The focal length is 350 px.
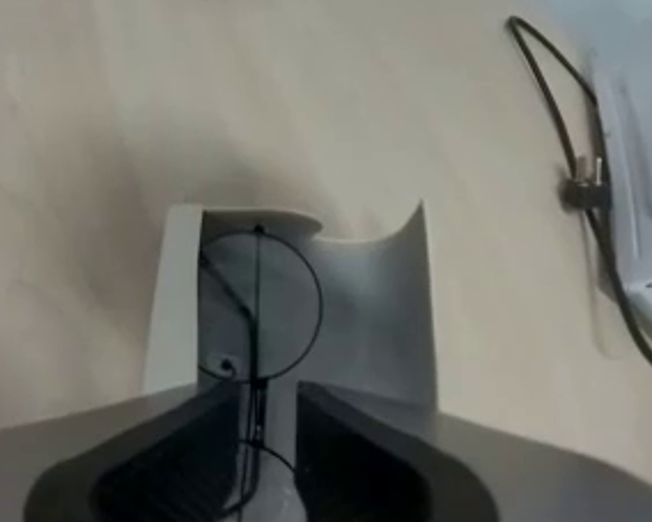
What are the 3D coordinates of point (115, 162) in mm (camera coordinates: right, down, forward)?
(-89, -41, 127)

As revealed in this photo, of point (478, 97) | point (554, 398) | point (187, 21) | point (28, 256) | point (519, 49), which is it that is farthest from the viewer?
point (519, 49)

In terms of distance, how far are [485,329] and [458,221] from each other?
61 mm

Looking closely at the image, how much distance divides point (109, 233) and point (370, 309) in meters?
0.116

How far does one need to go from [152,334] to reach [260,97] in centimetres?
12.4

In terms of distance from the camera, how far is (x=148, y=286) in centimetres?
12.3

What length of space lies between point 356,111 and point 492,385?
0.544ft

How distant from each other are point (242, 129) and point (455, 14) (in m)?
0.249

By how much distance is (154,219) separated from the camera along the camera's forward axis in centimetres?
12.9

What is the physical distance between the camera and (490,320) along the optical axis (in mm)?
189

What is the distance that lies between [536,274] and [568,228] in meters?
0.064

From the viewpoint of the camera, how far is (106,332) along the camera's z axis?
114 mm

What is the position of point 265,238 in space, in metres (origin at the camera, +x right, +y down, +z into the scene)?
(-0.025, -0.009, 0.143)

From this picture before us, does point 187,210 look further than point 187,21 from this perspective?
No

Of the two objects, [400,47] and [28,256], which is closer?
[28,256]

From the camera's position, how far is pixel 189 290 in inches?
4.50

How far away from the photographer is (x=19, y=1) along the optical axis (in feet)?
0.377

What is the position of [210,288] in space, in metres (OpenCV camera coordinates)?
(-0.044, 0.011, 0.130)

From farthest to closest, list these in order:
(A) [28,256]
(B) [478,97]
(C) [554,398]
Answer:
(B) [478,97] → (C) [554,398] → (A) [28,256]

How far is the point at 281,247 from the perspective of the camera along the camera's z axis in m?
0.146

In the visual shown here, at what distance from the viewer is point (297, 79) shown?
0.573ft

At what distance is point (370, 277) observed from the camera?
6.37 inches

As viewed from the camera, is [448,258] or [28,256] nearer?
[28,256]
